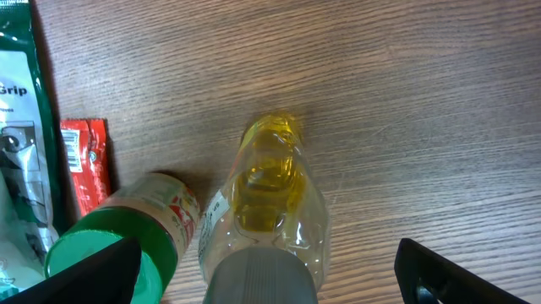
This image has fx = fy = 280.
Q: Would a coin placed midway between the green-lidded jar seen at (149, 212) and the green packet seen at (29, 156) be on the left of the green packet seen at (29, 156) in the photo?
A: no
Q: Turning the image 90 degrees counterclockwise, in which half would the barcode land, bottom or top?
A: bottom
Q: If the photo were cut vertically halfway between the green-lidded jar and the green packet seen at (29, 156), would the green-lidded jar be on the left or right piece?
A: right
Q: With y measured downward from the top of the image, whose center has the lower y number, the green packet seen at (29, 156) or the green-lidded jar?
A: the green packet
Q: Which way should the gripper drift, right or left, to bump into the barcode?
A: left
